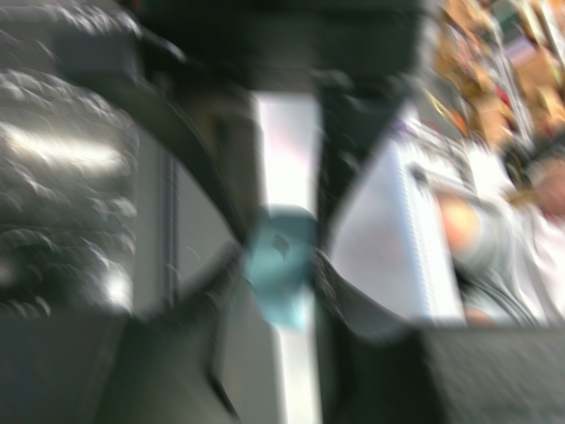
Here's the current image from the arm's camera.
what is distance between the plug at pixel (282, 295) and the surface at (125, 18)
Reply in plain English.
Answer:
The vector from the plug at pixel (282, 295) to the surface at (125, 18) has a length of 0.407 m.
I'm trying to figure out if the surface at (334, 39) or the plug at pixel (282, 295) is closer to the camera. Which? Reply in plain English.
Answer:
The nearer to the camera, of the surface at (334, 39) and the plug at pixel (282, 295), is the surface at (334, 39).
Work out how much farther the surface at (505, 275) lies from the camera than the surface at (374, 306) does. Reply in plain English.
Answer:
The depth gap between the surface at (374, 306) and the farther surface at (505, 275) is 0.830 m.
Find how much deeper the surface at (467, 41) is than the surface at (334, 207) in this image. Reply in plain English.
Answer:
The extra depth of the surface at (467, 41) over the surface at (334, 207) is 3.289 m.
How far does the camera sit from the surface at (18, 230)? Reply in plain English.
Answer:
The surface at (18, 230) is at a depth of 0.274 m.
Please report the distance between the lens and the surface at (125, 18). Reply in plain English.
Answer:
The picture puts the surface at (125, 18) at a depth of 0.395 m.
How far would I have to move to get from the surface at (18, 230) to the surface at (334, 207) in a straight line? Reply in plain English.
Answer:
The surface at (18, 230) and the surface at (334, 207) sit about 0.275 m from each other.
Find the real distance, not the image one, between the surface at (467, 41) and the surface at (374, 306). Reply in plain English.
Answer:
A string stretched from the surface at (467, 41) to the surface at (374, 306) would measure 4.187 m.
